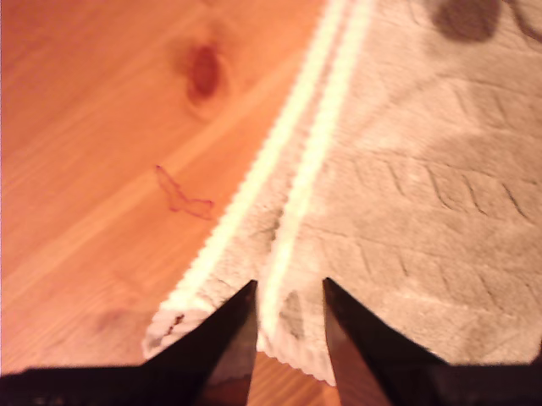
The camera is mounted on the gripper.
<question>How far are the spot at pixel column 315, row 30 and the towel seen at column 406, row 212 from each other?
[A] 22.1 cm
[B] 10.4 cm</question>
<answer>[B] 10.4 cm</answer>
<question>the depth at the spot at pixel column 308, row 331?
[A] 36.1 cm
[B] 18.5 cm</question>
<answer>[B] 18.5 cm</answer>
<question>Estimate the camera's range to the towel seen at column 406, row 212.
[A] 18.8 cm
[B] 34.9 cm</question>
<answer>[A] 18.8 cm</answer>
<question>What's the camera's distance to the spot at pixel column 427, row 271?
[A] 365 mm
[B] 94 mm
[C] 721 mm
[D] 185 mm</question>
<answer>[D] 185 mm</answer>
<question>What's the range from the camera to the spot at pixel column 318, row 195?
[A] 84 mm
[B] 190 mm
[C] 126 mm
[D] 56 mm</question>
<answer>[B] 190 mm</answer>
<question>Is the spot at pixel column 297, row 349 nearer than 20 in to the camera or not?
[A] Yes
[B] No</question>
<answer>[A] Yes</answer>
